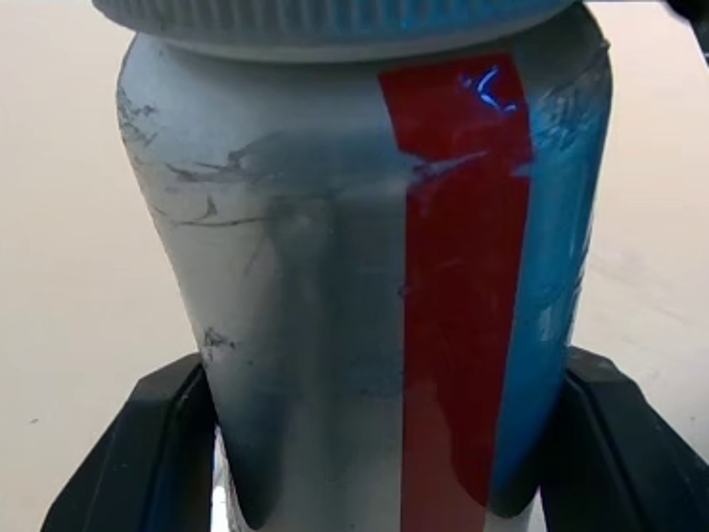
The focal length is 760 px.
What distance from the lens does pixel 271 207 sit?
0.079m

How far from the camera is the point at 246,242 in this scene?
0.270 ft

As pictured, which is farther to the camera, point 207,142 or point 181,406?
point 181,406

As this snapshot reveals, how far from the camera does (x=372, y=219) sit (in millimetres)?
78

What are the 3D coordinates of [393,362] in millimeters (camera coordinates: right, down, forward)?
(5, 11, 89)

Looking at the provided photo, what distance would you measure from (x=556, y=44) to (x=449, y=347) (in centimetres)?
3.5

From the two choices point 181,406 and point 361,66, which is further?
point 181,406

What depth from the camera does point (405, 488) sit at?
0.102 metres

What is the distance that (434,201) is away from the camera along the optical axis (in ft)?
0.258

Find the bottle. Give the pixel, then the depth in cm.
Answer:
(317, 303), 8.5 cm

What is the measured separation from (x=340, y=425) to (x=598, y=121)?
0.153 ft

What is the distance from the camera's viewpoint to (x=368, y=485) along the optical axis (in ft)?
0.330

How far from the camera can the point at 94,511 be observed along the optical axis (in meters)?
0.090

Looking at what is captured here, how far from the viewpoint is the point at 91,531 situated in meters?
0.087

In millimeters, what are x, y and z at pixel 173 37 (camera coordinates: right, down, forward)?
(-18, -23, 78)

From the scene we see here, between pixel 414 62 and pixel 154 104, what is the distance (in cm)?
2.8

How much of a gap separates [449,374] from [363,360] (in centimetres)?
1.1
